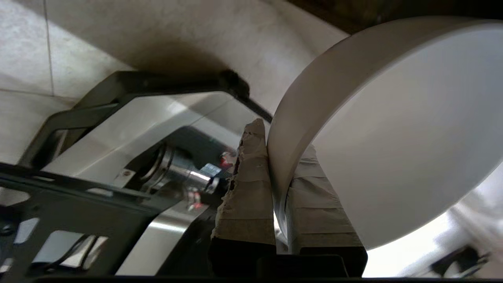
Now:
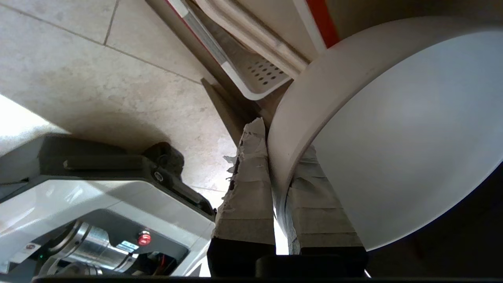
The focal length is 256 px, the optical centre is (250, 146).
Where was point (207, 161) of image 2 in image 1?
[268, 90]
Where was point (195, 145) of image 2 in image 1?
[255, 73]
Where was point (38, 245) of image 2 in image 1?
[133, 171]
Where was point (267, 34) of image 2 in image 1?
out of view
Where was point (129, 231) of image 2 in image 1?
[212, 152]
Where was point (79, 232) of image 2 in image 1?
[164, 160]
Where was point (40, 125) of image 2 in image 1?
[109, 64]
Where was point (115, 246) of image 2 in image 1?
[200, 169]
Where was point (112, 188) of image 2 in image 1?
[194, 102]
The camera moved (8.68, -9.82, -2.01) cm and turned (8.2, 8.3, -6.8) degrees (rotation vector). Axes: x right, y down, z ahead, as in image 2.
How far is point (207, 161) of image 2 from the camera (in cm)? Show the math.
Match in image 1: (268, 90)
Lens distortion: small
Corrected for the turn = (268, 90) rotated by (-8.2, -8.3, 6.8) degrees = (235, 128)
Disparity in y = 128 - 161 = -33 px
Pixels from centre = 128 - 146 = -18 px
Depth = (focal length · move down - pixels from centre · move ahead) / disparity = (256 · (-9.82) - (-18) · (-2.01)) / (-33) = (-2513.92 - 36.18) / (-33) = -2550.1 / (-33) = 77.3 cm
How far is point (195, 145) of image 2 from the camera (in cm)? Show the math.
Match in image 1: (255, 73)
Lens distortion: small
Corrected for the turn = (255, 73) rotated by (-8.2, -8.3, 6.8) degrees = (224, 110)
Disparity in y = 110 - 145 = -35 px
Pixels from centre = 110 - 146 = -36 px
Depth = (focal length · move down - pixels from centre · move ahead) / disparity = (256 · (-9.82) - (-36) · (-2.01)) / (-35) = (-2513.92 - 72.36) / (-35) = -2586.28 / (-35) = 73.9 cm
